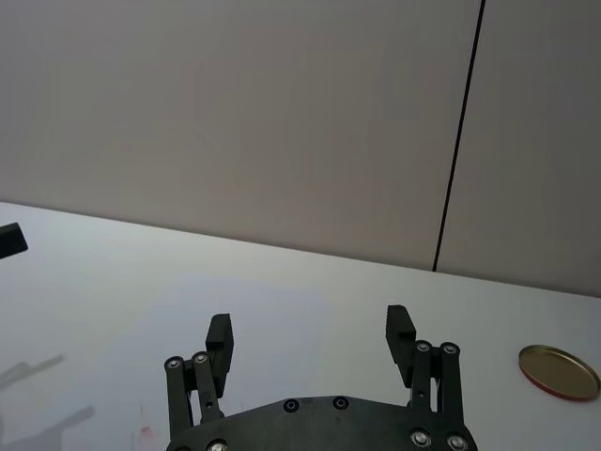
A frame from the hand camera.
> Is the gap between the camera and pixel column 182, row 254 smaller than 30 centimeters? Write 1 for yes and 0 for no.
0
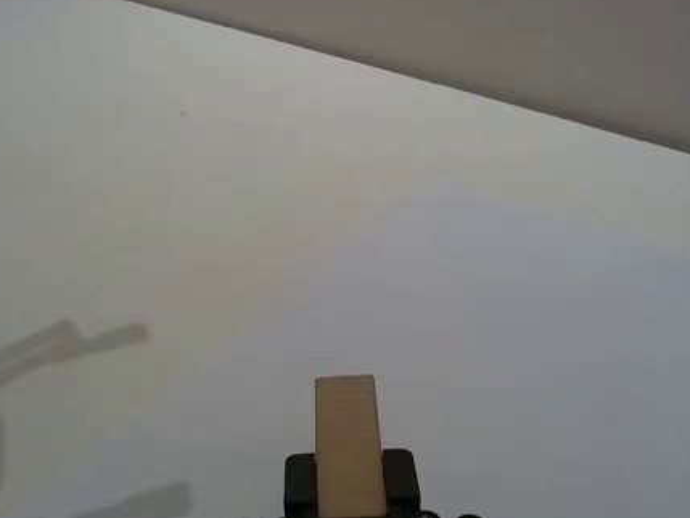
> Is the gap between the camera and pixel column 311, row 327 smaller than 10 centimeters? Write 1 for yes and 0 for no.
0
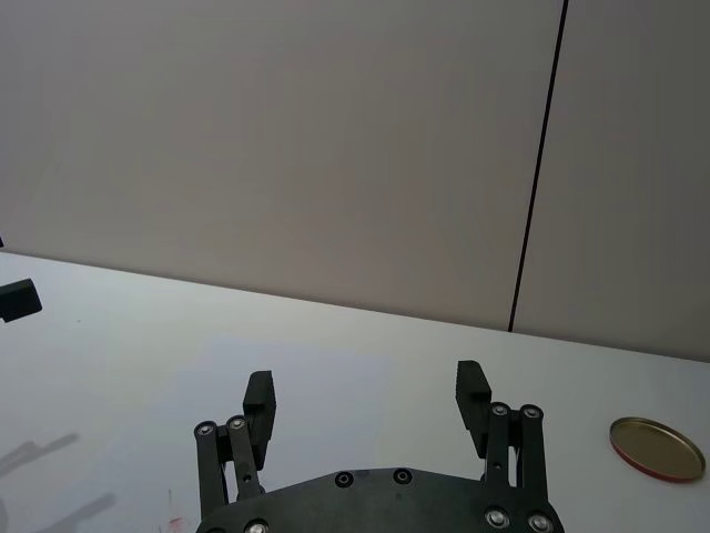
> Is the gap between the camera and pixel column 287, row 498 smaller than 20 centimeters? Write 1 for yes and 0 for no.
1
